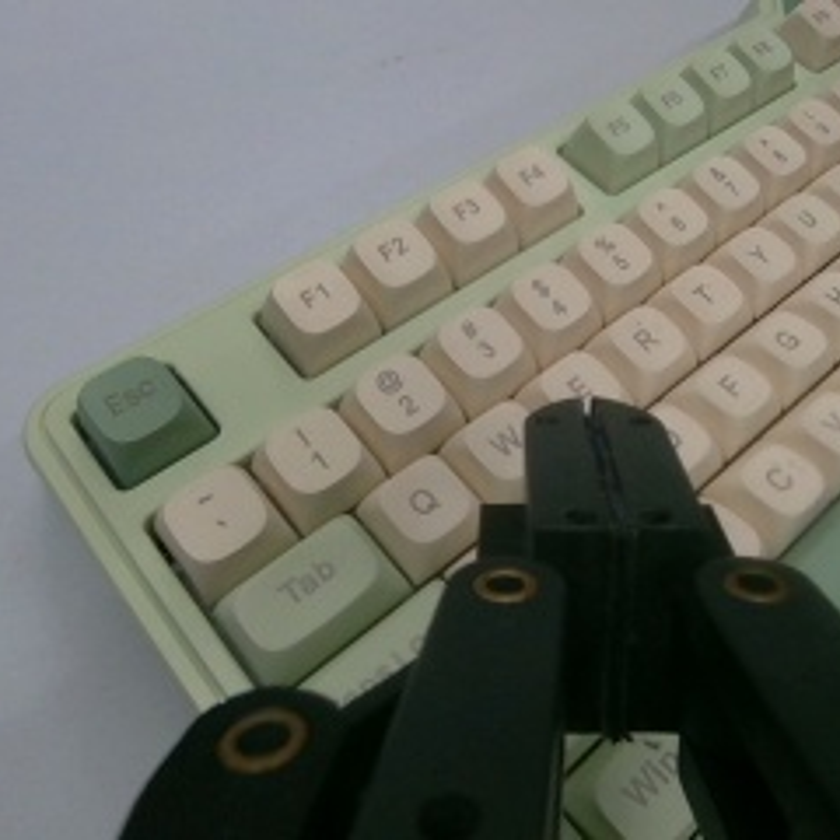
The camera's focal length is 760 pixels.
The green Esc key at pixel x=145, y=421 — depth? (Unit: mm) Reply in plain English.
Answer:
The distance between the lens and the green Esc key at pixel x=145, y=421 is 130 mm.
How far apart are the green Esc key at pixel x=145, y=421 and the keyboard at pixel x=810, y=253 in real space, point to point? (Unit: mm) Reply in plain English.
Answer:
The distance of the green Esc key at pixel x=145, y=421 from the keyboard at pixel x=810, y=253 is about 144 mm.
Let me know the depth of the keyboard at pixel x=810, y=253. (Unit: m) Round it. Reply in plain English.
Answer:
Looking through the camera, the keyboard at pixel x=810, y=253 is about 0.17 m away.
